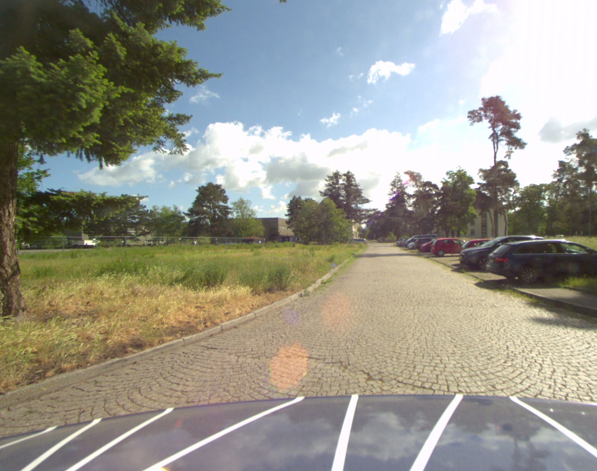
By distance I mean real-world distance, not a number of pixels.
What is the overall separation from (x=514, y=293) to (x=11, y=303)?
35.9 ft

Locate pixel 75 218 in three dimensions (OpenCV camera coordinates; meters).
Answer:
(-4.02, -0.30, 6.66)

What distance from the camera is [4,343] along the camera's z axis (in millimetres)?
4854

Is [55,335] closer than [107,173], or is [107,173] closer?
[55,335]

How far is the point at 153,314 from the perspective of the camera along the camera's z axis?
21.3 feet

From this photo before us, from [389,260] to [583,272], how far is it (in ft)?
42.3

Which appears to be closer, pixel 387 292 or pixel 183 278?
pixel 387 292

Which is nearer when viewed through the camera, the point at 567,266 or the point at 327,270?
the point at 567,266

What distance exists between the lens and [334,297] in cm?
895

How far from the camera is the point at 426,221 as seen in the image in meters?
63.4

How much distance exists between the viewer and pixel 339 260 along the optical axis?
20396 mm

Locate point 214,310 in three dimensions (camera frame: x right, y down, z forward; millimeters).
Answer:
(-1701, 1620, 7081)

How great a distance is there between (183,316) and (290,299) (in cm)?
307

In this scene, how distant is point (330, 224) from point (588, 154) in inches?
1968

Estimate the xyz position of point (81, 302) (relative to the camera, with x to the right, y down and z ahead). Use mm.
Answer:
(-4147, 1346, 7014)

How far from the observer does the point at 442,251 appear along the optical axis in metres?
23.1

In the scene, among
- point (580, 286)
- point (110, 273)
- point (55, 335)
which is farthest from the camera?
point (110, 273)

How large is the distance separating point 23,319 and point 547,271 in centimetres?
1254

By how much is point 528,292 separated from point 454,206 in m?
59.9

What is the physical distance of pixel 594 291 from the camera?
6835mm

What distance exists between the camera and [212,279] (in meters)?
10.1

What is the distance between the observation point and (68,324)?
591 cm

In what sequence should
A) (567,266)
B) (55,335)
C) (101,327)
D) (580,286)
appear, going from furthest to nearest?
1. (567,266)
2. (580,286)
3. (101,327)
4. (55,335)
